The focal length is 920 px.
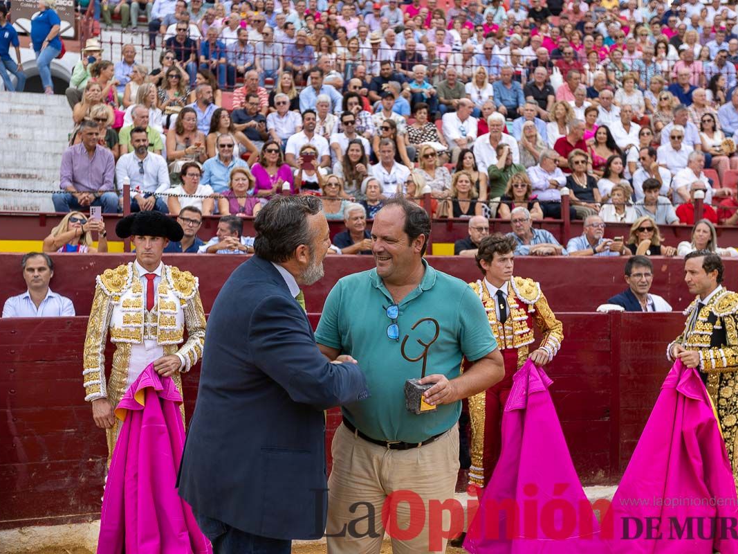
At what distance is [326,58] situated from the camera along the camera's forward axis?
11.0 m

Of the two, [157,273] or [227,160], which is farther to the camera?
[227,160]

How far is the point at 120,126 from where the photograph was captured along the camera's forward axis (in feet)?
29.5

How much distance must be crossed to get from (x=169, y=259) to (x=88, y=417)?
4.75ft

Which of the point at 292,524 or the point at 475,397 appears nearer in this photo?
the point at 292,524

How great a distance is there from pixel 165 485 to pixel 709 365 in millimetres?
2704

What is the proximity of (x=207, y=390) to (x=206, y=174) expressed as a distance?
5.67 meters

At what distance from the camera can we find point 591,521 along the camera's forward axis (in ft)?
15.1

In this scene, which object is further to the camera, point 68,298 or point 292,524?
point 68,298

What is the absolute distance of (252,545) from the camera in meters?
2.59

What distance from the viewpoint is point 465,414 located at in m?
4.93

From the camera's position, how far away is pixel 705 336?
4.65 meters

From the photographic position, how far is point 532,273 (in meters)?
6.73

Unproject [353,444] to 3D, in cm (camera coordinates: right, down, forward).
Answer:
(-5, 54, 298)

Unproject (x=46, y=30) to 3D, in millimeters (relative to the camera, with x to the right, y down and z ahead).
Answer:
(-3831, -2923, 11018)

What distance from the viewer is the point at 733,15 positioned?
1596 centimetres

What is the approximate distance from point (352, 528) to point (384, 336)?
616 mm

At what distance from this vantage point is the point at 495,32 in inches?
535

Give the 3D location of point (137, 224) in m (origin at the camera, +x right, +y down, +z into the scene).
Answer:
(-1.14, -0.26, 4.54)

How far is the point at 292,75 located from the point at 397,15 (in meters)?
3.26

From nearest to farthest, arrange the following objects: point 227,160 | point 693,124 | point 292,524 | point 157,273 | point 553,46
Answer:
point 292,524, point 157,273, point 227,160, point 693,124, point 553,46

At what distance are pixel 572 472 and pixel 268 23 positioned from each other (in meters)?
9.42

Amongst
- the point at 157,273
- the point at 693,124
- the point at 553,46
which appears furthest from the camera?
the point at 553,46
